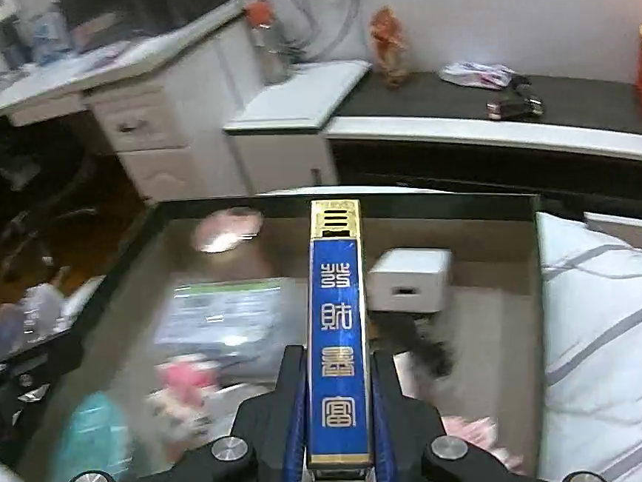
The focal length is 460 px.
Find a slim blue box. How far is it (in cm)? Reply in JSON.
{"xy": [335, 334], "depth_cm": 11.4}
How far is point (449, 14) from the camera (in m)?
1.111
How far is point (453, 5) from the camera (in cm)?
108.7
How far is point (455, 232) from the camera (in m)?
0.275
